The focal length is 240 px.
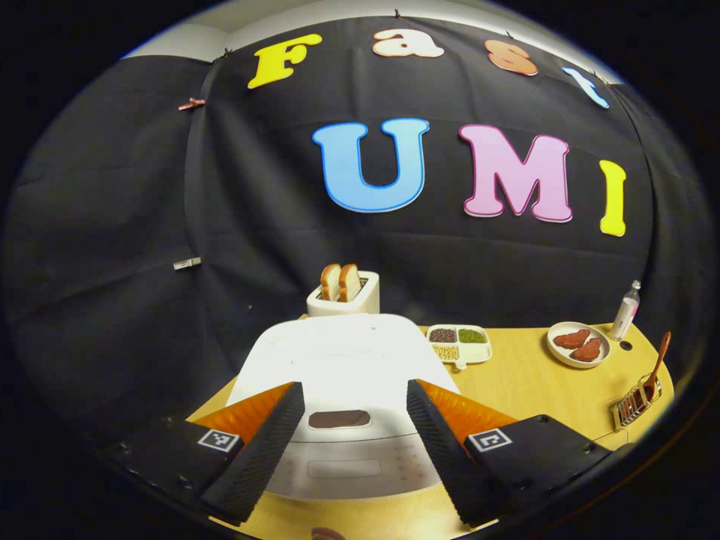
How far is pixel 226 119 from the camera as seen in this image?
0.558m

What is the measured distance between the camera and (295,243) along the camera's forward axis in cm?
66.9

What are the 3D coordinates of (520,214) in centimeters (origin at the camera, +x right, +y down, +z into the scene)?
(43.5, -17.1, 52.7)

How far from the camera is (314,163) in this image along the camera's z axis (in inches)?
23.03

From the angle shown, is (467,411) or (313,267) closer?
(467,411)

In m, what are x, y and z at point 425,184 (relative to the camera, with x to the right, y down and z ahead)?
(0.167, -0.245, 0.558)

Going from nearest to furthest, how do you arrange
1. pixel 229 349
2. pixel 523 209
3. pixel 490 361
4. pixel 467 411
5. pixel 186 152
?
pixel 467 411
pixel 490 361
pixel 523 209
pixel 186 152
pixel 229 349

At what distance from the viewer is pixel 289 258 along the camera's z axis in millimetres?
686

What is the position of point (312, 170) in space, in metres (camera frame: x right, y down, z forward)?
(-0.127, -0.308, 0.593)

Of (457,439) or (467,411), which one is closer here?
(457,439)

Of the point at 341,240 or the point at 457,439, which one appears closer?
the point at 457,439

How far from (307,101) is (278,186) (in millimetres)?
312

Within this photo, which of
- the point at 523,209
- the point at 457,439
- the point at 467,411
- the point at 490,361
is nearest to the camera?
the point at 457,439

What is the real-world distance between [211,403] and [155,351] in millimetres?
489

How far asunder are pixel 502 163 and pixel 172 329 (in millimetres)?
1177

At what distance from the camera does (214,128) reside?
573 millimetres

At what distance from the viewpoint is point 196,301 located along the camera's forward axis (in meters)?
0.719

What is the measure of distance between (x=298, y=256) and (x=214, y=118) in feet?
2.154

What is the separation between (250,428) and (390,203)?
0.594 meters

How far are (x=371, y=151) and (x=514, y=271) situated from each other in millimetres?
537

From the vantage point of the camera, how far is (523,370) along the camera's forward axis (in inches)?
14.67

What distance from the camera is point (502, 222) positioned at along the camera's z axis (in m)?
0.547

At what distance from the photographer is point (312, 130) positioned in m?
0.553
